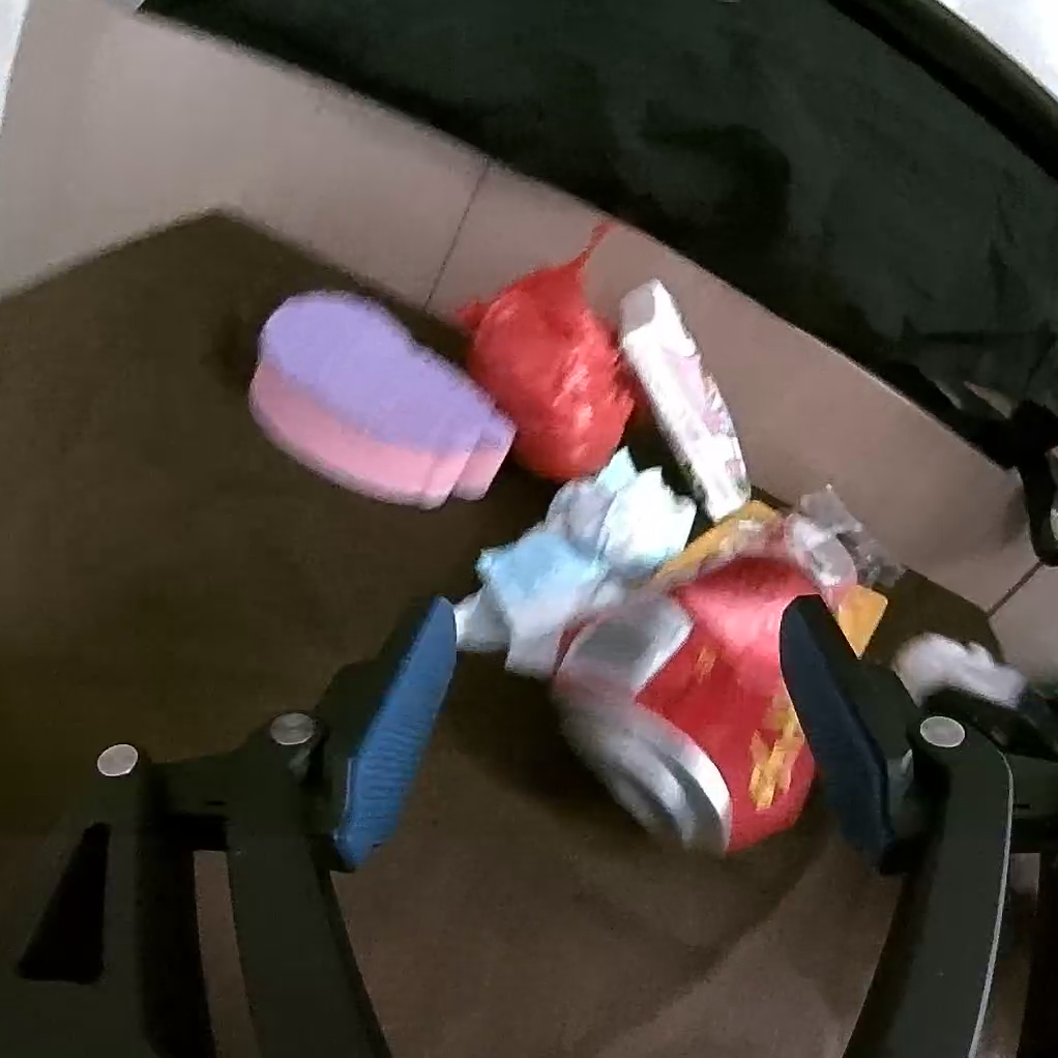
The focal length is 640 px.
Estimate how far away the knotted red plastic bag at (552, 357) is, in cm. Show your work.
Actual size ≈ 6.3 cm
Opposite edges: (468, 370), (618, 347)
Size in the image = √((618 − 468)² + (370 − 347)²) = 152 px
Depth = focal length × actual size / size in the image = 640 × 6.3 / 152 = 26.5 cm
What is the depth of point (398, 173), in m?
0.321
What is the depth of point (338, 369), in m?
0.223
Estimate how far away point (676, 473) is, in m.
0.330
